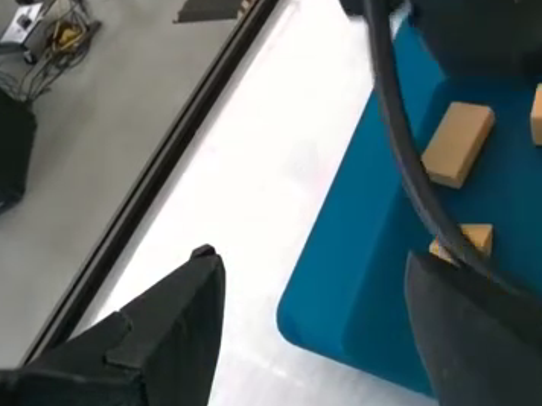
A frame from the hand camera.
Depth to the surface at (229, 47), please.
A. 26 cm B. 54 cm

B

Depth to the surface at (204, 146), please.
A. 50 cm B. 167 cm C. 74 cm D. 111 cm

A

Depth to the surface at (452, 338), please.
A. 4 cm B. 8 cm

B

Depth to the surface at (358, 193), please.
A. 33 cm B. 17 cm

A

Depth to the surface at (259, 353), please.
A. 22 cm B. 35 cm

B

